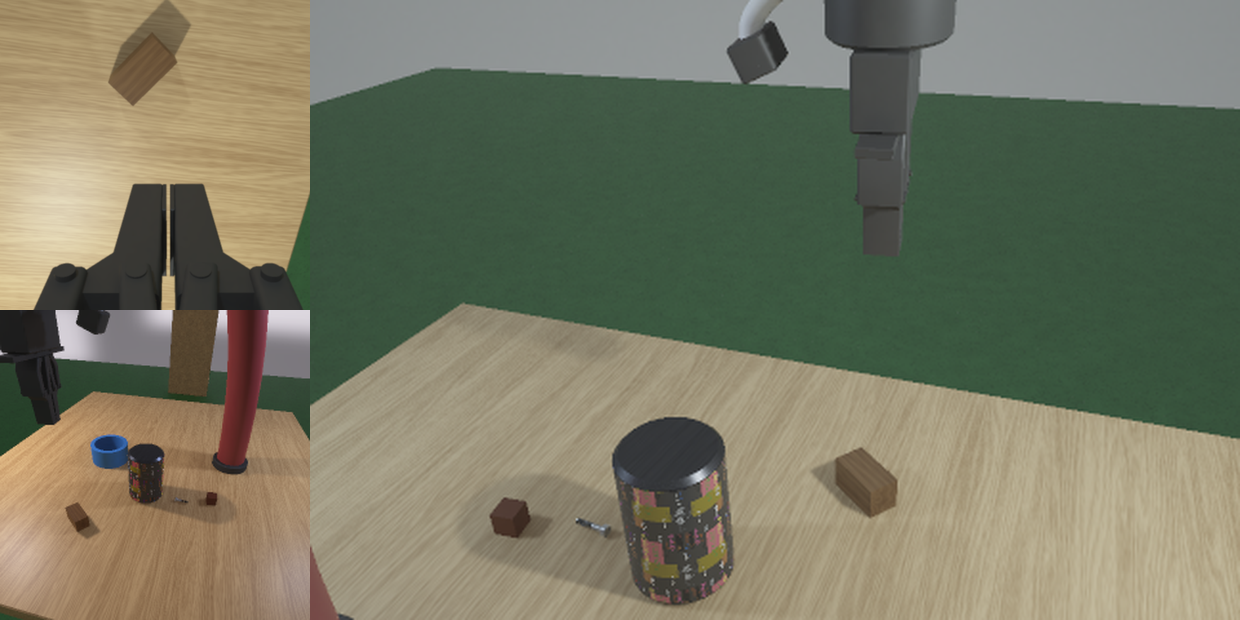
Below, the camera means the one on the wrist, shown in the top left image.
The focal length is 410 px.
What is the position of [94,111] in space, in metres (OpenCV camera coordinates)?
(-0.050, -0.036, 0.341)

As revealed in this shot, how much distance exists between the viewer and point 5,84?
33.0 cm

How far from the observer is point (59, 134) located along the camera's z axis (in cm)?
34.8

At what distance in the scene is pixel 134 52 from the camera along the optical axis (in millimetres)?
311

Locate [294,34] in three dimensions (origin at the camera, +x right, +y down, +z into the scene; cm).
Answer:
(11.0, -9.5, 32.1)

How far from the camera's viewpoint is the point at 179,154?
0.36 metres

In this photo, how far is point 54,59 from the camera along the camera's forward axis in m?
0.32

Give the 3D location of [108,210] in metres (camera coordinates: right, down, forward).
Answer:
(-0.043, 0.051, 0.380)

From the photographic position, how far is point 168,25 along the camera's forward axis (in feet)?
1.03

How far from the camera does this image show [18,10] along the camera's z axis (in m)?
0.31

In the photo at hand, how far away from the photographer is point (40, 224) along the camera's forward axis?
15.10 inches

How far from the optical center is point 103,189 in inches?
14.60
